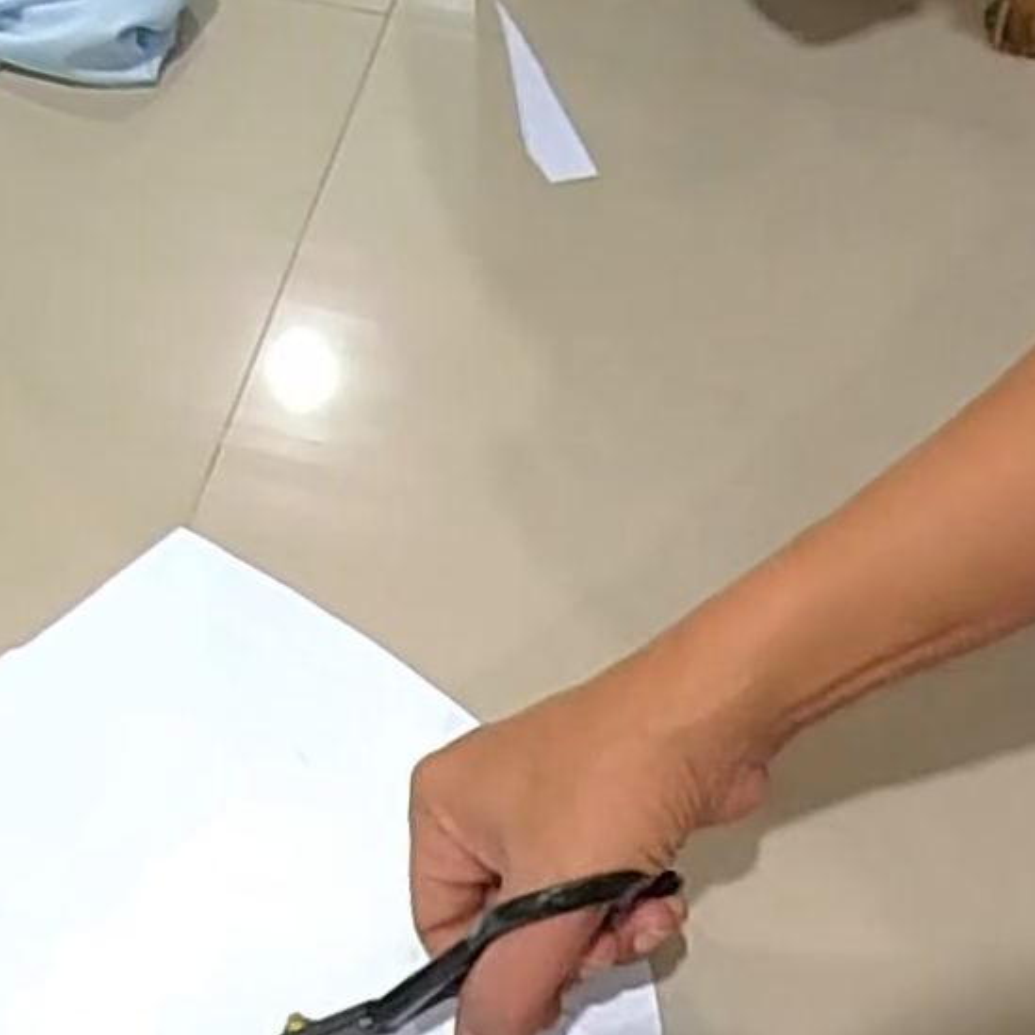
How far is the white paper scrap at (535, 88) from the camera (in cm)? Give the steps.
Edge pixels: (496, 1), (591, 180)
Actual size ≈ 10.7 cm
Size in pixels = sqrt((591 - 496)^2 + (180 - 1)^2) = 203 px
Focal length ≈ 1360 px
Depth = focal length * actual size / size in pixels = 1360 * 10.7 / 203 = 71.7 cm
